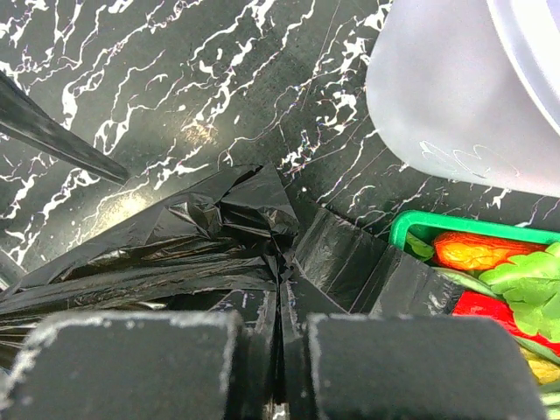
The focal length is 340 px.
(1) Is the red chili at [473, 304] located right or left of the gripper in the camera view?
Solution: Right
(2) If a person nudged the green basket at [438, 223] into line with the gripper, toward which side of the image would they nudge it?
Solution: Left
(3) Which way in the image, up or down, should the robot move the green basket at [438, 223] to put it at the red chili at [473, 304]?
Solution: Down
